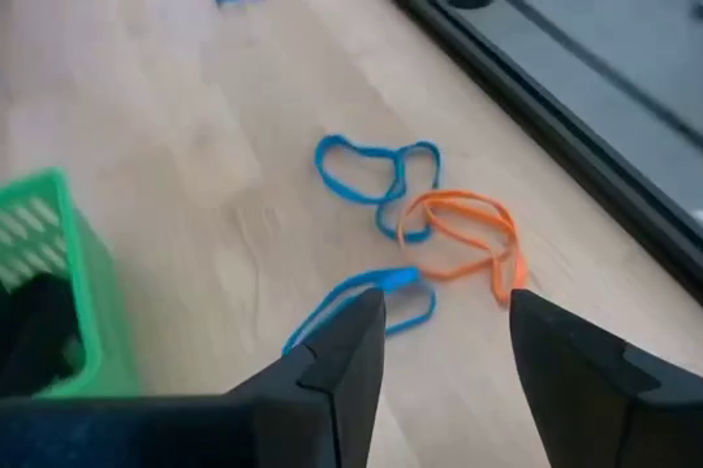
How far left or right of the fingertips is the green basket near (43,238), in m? 0.192 m to the left
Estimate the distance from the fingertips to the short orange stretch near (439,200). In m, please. 0.140 m
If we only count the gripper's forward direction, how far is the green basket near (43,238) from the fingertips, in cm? 9.7 cm
